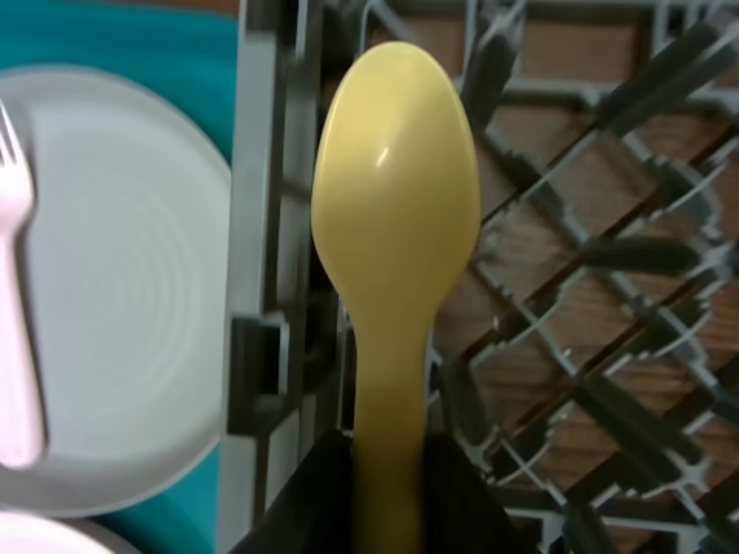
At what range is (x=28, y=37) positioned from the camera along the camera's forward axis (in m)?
0.23

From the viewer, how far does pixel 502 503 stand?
0.656 ft

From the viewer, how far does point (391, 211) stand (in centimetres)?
10.0

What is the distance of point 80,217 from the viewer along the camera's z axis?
9.06 inches

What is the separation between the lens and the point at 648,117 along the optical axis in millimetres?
191

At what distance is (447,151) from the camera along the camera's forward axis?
0.10m

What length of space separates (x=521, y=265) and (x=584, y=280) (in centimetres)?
2.6

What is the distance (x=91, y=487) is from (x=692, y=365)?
0.26 m

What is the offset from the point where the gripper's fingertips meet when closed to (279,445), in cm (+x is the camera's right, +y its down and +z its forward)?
(-2.7, 1.1, 4.0)

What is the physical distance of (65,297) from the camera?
0.23 m

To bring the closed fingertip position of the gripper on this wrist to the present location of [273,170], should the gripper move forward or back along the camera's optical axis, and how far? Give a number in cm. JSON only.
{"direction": "forward", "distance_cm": 2.6}

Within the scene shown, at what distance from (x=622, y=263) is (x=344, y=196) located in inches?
5.25

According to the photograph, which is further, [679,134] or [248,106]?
[679,134]

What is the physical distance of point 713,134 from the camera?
0.19 metres

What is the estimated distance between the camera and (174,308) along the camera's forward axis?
0.745 ft

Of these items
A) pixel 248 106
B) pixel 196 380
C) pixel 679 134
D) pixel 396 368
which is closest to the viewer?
pixel 396 368

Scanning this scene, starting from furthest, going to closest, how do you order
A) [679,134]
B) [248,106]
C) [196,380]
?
[196,380], [679,134], [248,106]

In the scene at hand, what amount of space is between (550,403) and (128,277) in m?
0.19

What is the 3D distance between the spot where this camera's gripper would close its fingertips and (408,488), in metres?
0.01

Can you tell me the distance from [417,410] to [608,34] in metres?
0.18

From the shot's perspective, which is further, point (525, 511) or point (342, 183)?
point (525, 511)

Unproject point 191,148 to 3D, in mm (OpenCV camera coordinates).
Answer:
(-77, -56, 218)

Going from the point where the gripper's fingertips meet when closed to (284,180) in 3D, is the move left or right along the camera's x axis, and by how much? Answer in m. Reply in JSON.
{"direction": "left", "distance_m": 0.024}

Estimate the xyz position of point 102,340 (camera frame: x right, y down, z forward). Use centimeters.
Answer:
(-12.2, 2.9, 23.1)

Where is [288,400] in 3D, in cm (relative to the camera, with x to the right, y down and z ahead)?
(-2.3, 3.5, 14.2)

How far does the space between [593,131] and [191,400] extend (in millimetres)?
207

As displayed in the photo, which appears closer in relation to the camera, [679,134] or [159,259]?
[679,134]
